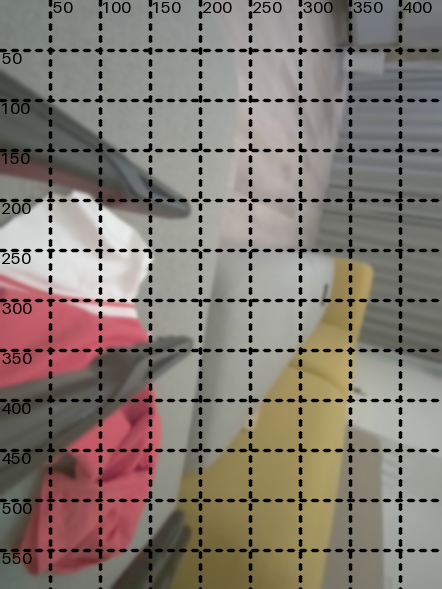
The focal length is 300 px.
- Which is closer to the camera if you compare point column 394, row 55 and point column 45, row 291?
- Point column 45, row 291
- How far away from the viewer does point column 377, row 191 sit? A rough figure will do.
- 132 inches
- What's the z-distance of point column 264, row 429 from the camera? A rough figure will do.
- 45 inches
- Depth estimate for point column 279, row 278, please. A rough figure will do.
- 39 inches
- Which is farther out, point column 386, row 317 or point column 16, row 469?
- Point column 386, row 317
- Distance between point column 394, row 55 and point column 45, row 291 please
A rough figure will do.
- 142 inches
